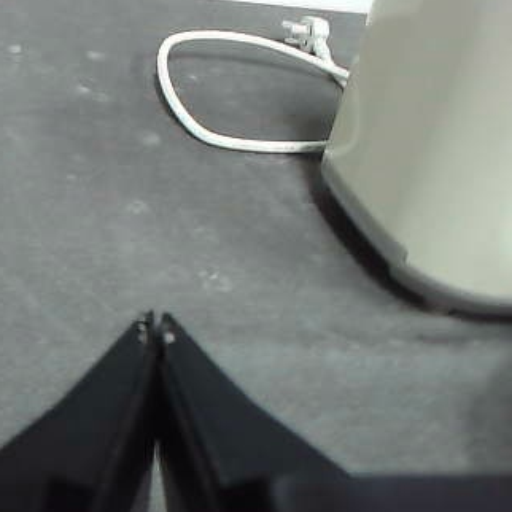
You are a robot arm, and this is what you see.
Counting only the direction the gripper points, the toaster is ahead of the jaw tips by 19 cm.
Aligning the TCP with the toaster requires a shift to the right.
